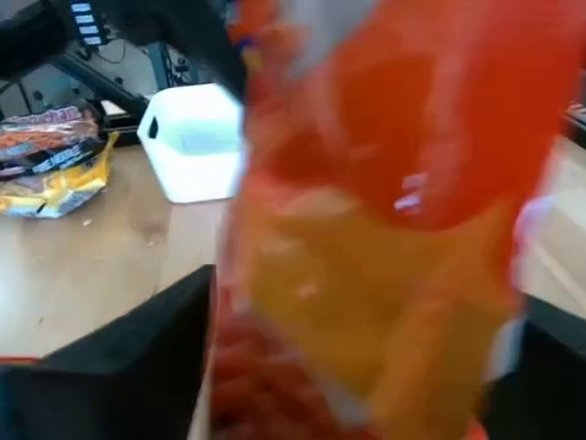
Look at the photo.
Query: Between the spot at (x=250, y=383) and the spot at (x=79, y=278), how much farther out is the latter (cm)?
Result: Roughly 27.0 centimetres.
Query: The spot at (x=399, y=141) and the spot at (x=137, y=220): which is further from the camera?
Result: That's the spot at (x=137, y=220).
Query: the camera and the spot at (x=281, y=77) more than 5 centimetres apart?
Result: Yes.
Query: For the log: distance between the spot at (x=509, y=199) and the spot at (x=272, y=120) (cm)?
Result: Roughly 4.0 centimetres in a straight line.
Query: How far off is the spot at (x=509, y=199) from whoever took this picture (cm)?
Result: I'd estimate 6.2 centimetres.
